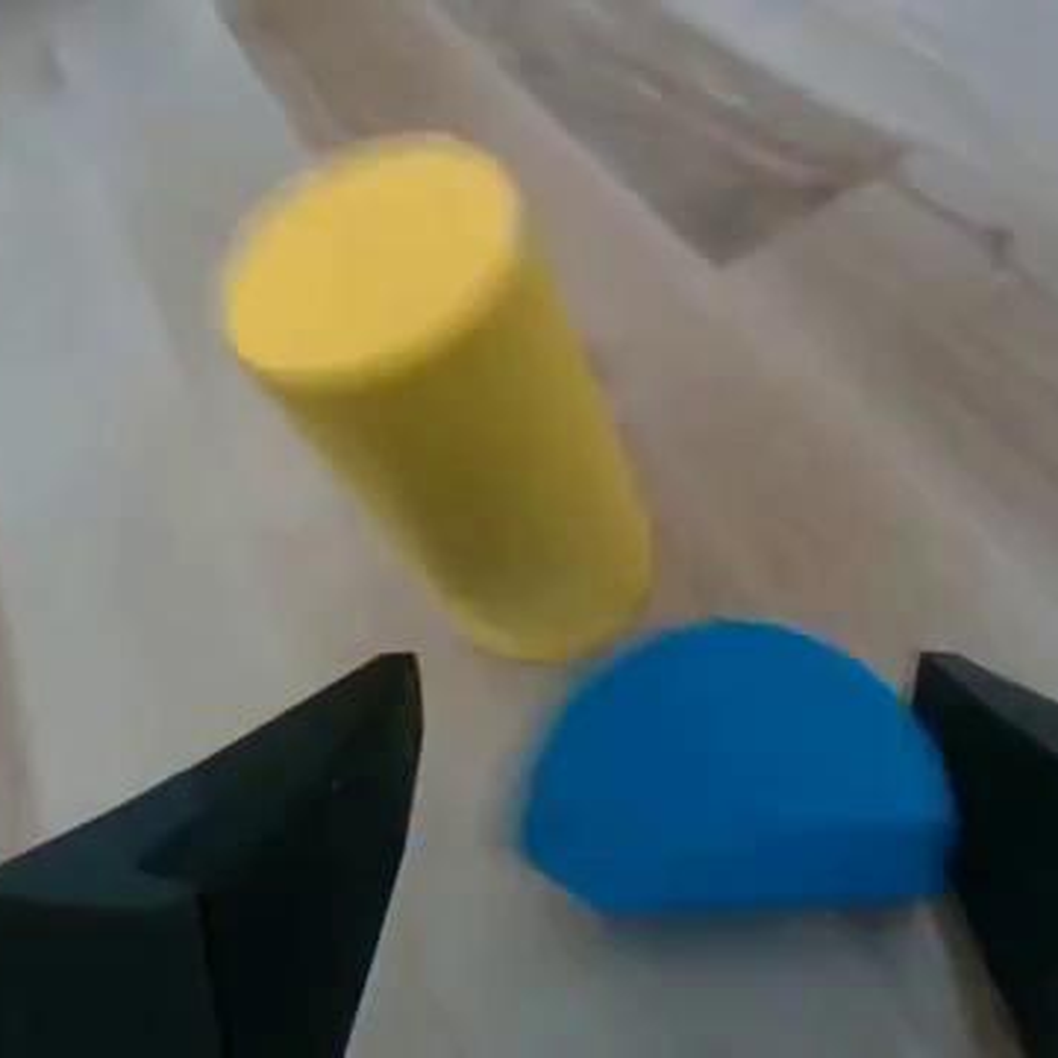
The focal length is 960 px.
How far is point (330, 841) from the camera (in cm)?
7.9
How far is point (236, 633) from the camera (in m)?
0.148
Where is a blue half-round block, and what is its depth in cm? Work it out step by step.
Position in the image: (739, 777)
Edge pixels: (533, 773), (939, 758)
Apparent span = sqrt((939 - 533)**2 + (773 - 758)**2) = 406 px
Actual span ~ 4.0 cm
Distance from the camera = focal length * actual span / apparent span = 960 * 4.0 / 406 = 9.5 cm
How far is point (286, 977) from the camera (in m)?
0.071
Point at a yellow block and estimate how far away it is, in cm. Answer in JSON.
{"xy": [401, 333], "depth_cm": 8.5}
